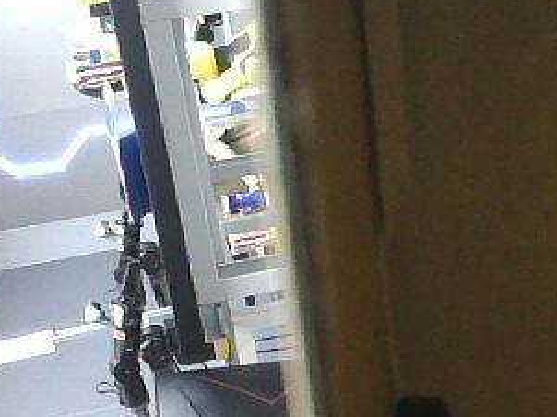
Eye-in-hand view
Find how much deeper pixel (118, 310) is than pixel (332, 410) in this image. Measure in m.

1.69 metres.

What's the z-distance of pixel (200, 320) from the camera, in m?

1.66 metres.

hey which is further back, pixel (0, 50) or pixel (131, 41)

Pixel (0, 50).

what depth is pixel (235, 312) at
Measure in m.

1.71 metres.

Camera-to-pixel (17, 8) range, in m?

4.48 metres.

